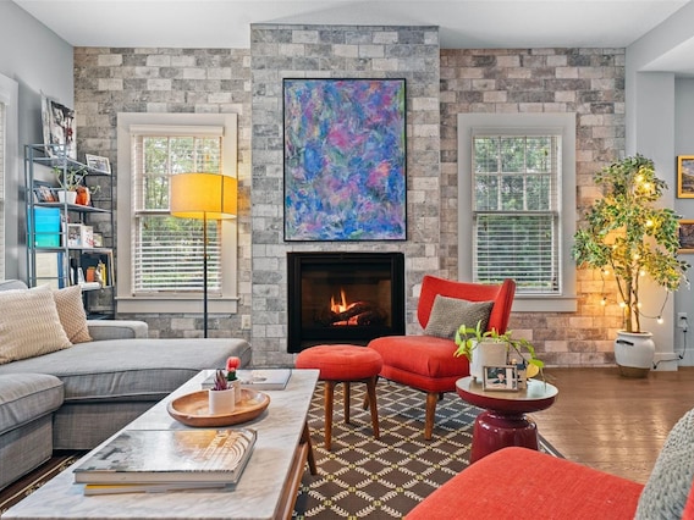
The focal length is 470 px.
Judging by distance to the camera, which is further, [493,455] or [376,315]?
[376,315]

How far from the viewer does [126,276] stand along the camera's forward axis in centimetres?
446

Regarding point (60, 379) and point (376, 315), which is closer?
point (60, 379)

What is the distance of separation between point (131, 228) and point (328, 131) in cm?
211

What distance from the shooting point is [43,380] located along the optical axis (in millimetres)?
2217

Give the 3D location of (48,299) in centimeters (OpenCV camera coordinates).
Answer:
(-181, 24, 283)

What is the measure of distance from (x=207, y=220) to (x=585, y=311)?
12.3 ft

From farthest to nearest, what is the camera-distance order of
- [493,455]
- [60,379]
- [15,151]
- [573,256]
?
[573,256] → [15,151] → [60,379] → [493,455]

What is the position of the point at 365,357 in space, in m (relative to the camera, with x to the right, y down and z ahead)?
(0.11, 0.54, 2.59)

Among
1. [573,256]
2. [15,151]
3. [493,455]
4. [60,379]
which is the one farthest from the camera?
[573,256]

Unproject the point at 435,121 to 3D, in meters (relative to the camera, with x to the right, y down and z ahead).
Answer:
(0.78, -1.23, 4.11)

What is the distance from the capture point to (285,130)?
410 cm

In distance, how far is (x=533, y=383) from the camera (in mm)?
2167

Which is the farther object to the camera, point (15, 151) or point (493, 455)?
point (15, 151)

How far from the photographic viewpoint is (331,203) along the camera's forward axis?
13.5 feet

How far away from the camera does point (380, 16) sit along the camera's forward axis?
3933 mm

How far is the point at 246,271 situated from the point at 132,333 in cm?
146

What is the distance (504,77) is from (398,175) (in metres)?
1.54

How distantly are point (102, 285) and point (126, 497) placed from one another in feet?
11.7

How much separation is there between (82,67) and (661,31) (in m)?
5.28

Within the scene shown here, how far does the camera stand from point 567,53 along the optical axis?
4.49m

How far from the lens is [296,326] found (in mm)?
4133

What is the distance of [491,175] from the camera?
14.7 feet
